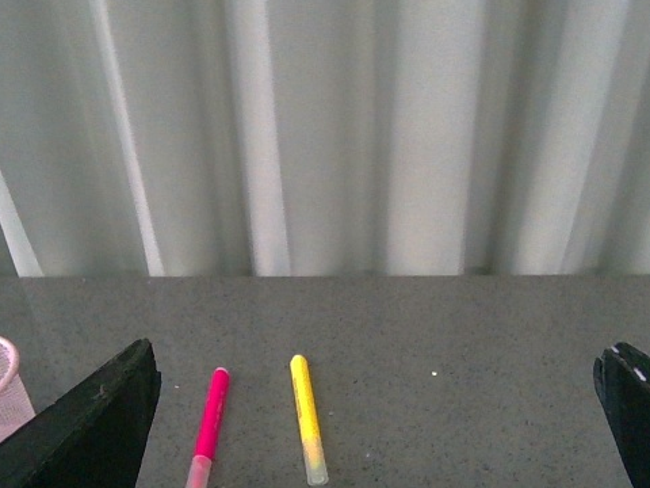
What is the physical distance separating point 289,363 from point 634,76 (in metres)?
0.459

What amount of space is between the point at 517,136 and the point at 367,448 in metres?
0.376

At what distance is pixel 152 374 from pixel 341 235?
0.564 metres

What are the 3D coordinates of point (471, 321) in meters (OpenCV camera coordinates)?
(0.155, 0.082, 0.570)

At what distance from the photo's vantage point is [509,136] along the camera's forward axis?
23.80 inches

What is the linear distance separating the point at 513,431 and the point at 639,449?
388 millimetres

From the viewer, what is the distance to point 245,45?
524mm

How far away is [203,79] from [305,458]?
392 mm

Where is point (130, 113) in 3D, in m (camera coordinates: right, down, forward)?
(-0.197, -0.133, 0.544)

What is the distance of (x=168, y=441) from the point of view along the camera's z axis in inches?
17.30

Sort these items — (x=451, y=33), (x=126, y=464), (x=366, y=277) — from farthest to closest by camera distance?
(x=366, y=277), (x=451, y=33), (x=126, y=464)

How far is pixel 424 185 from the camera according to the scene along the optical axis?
0.599 meters

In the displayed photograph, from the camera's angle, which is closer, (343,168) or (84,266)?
(343,168)

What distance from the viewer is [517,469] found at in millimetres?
411

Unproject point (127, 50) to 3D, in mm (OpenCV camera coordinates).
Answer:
(-190, -186, 514)

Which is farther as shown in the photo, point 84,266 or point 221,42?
point 84,266

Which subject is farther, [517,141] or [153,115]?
[517,141]

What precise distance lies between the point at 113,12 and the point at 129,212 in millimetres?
242

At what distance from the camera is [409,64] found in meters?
0.534

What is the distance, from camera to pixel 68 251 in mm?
668

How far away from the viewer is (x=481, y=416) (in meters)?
0.456

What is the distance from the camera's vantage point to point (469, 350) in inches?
20.86

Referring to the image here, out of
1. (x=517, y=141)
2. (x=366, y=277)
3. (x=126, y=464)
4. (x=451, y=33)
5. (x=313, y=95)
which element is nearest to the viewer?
(x=126, y=464)
